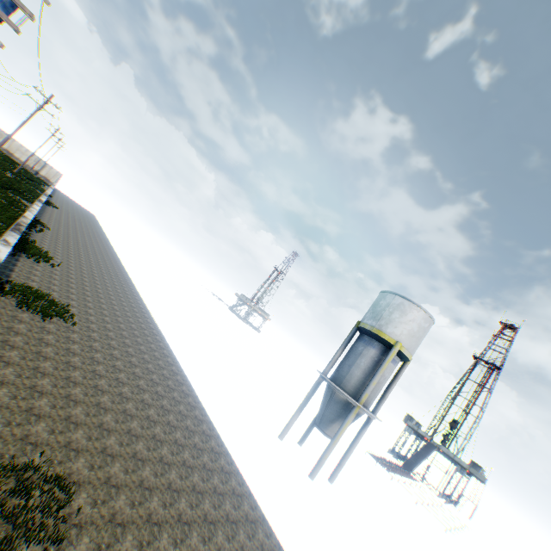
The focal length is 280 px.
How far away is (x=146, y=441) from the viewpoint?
9.44m

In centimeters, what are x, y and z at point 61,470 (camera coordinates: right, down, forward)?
(-483, 440, 621)

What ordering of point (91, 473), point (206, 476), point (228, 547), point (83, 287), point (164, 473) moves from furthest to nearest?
point (83, 287) → point (206, 476) → point (164, 473) → point (228, 547) → point (91, 473)

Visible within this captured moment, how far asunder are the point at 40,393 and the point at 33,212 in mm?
5903

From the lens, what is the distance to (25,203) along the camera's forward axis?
27906 mm

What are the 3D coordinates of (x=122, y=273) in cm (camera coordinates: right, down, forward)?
(-1752, -25, 3158)

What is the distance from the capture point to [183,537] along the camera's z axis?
23.5ft

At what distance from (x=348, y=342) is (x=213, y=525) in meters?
14.0

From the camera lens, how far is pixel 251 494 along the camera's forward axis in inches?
427

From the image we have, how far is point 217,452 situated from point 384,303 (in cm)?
1381

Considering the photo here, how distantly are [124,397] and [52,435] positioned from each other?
11.9 feet

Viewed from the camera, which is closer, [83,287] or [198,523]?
[198,523]

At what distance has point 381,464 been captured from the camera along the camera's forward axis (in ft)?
108

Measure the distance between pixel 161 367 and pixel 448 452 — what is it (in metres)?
55.3

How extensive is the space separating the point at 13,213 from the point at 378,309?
28660 mm

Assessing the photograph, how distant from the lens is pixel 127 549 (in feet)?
19.6

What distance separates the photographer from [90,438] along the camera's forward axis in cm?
793

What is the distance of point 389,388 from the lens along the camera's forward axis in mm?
19047

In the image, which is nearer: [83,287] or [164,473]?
[164,473]

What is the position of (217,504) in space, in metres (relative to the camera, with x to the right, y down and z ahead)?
(-1.92, 7.54, 9.09)

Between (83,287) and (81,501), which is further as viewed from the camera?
(83,287)

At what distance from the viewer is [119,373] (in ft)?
39.7

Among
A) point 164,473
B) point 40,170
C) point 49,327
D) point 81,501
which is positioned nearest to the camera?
point 81,501
